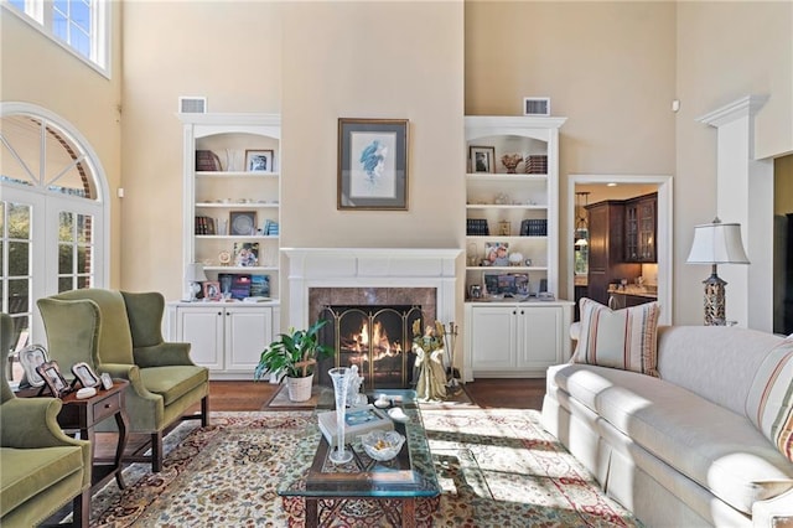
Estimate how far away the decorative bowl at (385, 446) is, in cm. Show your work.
Endpoints: (360, 440), (405, 440)
Actual size ~ 20.7 cm
Size in pixels = 405 - 360 = 45 px
Focal length ~ 430 px
Depth = focal length * actual size / size in pixels = 430 * 20.7 / 45 = 197.8 cm
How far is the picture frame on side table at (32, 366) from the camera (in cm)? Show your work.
Endpoints: (31, 344), (37, 387)
Actual size ~ 22.6 cm
Size in pixels = sqrt((37 - 31)**2 + (387 - 344)**2) = 43 px
Depth = focal length * actual size / size in pixels = 430 * 22.6 / 43 = 226.0 cm
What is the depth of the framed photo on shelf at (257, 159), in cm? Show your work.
Endpoints: (245, 161), (274, 161)
Actual size ~ 34.1 cm
Size in pixels = 274 - 245 = 29 px
Depth = focal length * actual size / size in pixels = 430 * 34.1 / 29 = 505.6 cm
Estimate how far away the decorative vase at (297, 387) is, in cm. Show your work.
Endpoints: (285, 385), (312, 385)
Actual size ~ 24.5 cm
Size in pixels = 312 - 285 = 27 px
Depth = focal length * actual size / size in pixels = 430 * 24.5 / 27 = 390.2 cm
